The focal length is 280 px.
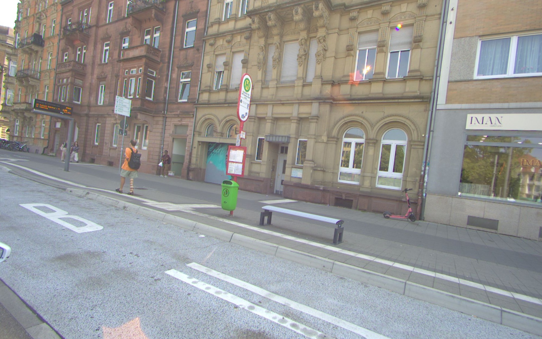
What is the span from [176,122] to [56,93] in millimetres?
16170

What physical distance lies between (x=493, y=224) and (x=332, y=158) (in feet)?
21.5

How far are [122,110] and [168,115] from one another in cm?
305

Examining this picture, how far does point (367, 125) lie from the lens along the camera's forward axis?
1251 cm

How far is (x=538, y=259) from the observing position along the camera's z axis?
6.56 metres

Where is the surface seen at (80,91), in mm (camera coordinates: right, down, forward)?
(-19191, -8201, 27799)

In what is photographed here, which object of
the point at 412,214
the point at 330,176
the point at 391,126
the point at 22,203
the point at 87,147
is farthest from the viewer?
the point at 87,147

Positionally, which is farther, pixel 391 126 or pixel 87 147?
pixel 87 147

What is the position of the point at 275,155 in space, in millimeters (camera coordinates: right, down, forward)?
(201, -1152, 15531)

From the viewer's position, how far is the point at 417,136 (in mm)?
11448

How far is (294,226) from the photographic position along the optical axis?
23.0ft

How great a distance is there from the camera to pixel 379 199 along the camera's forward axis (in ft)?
39.4

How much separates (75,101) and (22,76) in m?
12.9

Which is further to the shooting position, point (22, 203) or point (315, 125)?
point (315, 125)

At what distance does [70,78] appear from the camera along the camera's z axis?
986 inches

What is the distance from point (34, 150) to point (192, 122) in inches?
980

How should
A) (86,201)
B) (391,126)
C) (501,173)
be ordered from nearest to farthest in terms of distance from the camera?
(86,201), (391,126), (501,173)

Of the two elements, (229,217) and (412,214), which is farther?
(412,214)

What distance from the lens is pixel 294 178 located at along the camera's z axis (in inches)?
548

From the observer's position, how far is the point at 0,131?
149ft

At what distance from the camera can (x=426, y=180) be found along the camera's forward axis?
11156mm

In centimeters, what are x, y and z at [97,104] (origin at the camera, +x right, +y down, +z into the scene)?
(-1585, -630, 2529)

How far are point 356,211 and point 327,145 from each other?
3.38 meters
